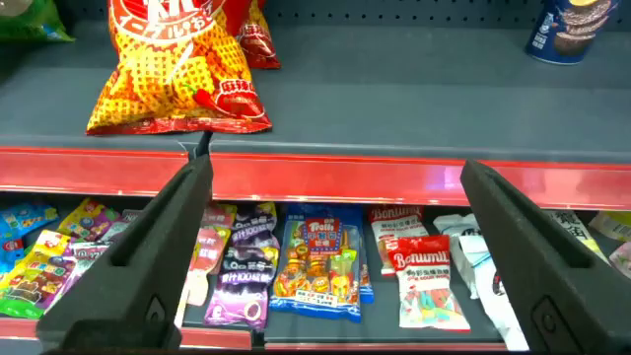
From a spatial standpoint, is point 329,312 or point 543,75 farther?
point 329,312

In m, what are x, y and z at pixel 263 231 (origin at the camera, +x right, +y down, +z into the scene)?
(-0.103, 0.093, 0.664)

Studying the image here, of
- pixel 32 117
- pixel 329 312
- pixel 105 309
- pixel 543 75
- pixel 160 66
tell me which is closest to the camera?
pixel 105 309

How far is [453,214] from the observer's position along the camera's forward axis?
0.693m

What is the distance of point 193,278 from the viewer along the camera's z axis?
601mm

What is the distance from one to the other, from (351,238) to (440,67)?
0.369m

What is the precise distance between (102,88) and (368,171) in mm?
281

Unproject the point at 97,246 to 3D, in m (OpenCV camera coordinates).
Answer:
(-0.421, 0.117, 0.631)

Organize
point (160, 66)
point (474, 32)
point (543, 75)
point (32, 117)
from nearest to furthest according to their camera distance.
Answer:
point (160, 66)
point (32, 117)
point (543, 75)
point (474, 32)

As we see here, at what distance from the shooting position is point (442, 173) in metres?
0.258

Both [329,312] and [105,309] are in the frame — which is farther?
[329,312]

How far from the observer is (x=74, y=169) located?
10.72 inches

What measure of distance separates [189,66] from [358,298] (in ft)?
1.525

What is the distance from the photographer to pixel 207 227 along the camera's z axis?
2.169 feet

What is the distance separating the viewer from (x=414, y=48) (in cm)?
40.9

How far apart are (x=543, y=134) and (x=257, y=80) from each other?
277 millimetres

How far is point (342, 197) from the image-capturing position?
0.266 m

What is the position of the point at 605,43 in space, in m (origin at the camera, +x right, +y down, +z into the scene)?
(0.383, -0.187, 0.428)

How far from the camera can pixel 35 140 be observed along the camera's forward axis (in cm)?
26.6

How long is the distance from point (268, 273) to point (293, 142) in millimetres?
397

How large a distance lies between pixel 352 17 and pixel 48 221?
2.397 feet

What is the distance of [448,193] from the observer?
0.864ft

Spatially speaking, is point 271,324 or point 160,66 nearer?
point 160,66
